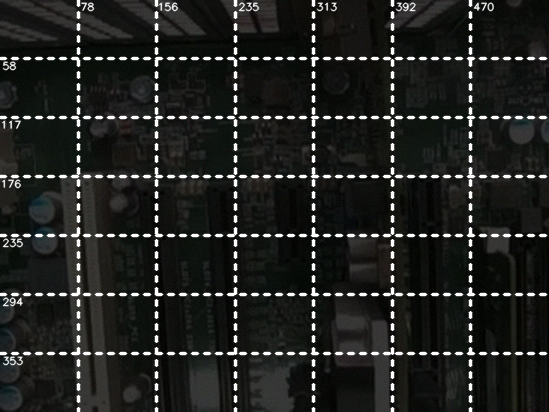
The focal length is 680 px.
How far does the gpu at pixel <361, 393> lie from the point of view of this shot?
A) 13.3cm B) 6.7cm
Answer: A) 13.3cm
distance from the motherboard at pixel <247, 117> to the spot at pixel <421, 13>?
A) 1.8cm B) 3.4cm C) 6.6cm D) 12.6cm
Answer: C) 6.6cm
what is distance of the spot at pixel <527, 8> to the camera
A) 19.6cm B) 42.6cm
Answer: A) 19.6cm
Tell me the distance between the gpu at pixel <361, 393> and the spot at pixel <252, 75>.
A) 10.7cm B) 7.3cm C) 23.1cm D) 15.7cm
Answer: A) 10.7cm
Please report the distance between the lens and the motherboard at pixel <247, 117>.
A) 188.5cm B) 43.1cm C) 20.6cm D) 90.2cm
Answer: C) 20.6cm
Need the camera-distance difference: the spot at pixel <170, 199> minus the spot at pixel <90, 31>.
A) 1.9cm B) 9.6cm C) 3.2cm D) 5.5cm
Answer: C) 3.2cm
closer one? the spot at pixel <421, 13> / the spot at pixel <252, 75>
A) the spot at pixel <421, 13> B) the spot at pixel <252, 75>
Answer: A) the spot at pixel <421, 13>
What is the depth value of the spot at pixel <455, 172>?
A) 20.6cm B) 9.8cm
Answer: A) 20.6cm
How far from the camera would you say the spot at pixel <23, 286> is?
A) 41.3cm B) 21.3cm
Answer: B) 21.3cm
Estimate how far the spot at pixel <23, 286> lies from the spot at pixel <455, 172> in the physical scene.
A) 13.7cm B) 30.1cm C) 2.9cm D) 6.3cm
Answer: A) 13.7cm
